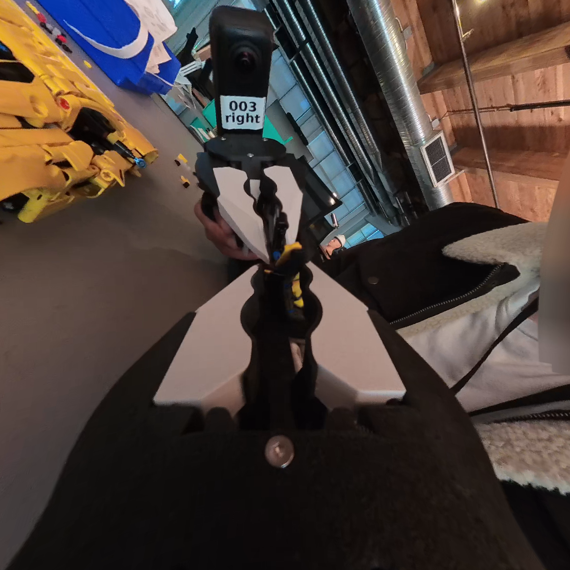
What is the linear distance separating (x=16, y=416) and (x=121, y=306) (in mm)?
78

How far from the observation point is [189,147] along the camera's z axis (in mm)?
586

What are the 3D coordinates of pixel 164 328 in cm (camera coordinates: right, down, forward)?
(-9.1, 3.3, 18.1)

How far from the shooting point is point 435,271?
33.1 centimetres

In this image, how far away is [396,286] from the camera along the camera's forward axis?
341mm

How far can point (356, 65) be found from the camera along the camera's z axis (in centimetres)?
437.9

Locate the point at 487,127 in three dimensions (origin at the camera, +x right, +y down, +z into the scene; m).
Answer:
(2.748, -2.142, 3.253)

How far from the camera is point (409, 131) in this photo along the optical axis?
133.15 inches

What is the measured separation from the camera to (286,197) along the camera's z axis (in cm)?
17.8

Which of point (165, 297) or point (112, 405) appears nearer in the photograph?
point (112, 405)

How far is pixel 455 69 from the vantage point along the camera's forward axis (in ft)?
9.324

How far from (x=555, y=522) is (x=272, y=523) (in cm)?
25.0

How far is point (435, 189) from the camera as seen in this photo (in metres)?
3.734

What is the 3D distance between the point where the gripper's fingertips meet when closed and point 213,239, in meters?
0.120

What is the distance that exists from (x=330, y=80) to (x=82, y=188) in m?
6.404

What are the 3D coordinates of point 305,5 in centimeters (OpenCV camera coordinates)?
(34.4, -465.9, 399.1)

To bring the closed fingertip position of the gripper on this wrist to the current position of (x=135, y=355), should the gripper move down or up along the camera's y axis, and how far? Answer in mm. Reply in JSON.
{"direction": "down", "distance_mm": 59}

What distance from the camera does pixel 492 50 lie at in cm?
255.4

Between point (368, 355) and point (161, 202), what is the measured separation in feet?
1.025

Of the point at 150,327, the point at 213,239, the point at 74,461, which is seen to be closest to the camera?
the point at 74,461

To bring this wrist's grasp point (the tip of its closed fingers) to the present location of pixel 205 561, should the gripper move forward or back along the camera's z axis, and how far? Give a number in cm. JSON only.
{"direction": "back", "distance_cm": 11.6}

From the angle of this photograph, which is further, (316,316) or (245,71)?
(245,71)

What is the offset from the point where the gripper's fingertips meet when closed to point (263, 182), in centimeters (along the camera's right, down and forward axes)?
(-1.8, -7.0, 4.5)

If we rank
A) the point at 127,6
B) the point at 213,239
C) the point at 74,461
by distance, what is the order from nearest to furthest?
the point at 74,461
the point at 213,239
the point at 127,6

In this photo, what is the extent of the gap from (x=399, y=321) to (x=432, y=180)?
4.142 metres

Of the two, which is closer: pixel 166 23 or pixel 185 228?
pixel 185 228

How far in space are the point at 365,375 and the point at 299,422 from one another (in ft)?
0.579
